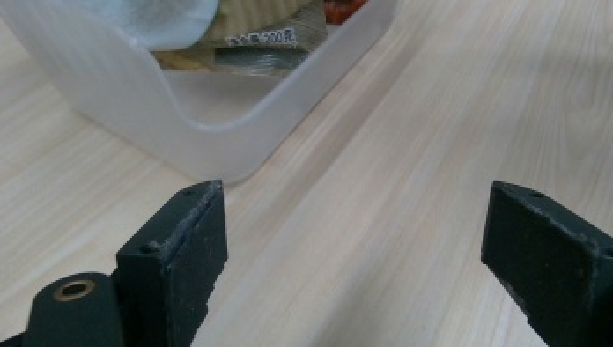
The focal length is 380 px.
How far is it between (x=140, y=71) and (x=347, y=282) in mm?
119

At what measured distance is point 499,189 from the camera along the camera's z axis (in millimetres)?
91

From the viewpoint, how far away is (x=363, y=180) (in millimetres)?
203

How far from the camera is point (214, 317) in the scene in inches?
6.23

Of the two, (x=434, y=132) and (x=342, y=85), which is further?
(x=342, y=85)

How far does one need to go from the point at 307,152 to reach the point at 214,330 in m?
0.10

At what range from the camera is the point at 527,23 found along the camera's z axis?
306 mm

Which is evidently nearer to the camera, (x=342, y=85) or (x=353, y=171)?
(x=353, y=171)

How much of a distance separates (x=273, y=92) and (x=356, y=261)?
8.5 cm

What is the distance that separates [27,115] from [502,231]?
0.25m

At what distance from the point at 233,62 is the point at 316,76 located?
46mm

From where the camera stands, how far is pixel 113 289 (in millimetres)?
65

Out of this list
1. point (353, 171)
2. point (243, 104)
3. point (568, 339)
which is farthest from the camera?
point (243, 104)

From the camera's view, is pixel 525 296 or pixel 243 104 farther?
pixel 243 104

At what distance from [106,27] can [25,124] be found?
134 mm

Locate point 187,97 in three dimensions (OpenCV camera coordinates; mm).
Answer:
(-72, -46, 238)

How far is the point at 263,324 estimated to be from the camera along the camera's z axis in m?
0.16

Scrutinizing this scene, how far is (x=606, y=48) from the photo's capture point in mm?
289

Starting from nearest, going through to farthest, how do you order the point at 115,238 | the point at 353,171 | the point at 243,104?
the point at 115,238, the point at 353,171, the point at 243,104

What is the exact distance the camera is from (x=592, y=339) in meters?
0.07

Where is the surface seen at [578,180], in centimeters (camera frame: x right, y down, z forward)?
(15.3, 0.4, 20.7)

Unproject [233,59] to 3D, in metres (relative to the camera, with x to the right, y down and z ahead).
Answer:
(-0.039, -0.062, 0.209)

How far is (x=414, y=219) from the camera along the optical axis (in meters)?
0.19
